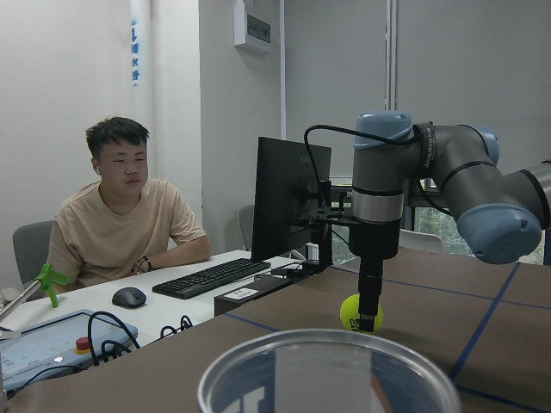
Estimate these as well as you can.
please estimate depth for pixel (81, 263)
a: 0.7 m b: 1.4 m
b
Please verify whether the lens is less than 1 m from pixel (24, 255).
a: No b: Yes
a
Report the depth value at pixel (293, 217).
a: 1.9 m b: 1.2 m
b
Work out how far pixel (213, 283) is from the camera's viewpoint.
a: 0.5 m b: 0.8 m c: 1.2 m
c
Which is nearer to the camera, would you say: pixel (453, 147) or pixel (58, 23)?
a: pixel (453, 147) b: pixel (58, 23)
a
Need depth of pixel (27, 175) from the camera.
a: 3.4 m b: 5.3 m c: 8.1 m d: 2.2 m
d
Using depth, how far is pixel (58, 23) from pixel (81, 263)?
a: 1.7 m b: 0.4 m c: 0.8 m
a
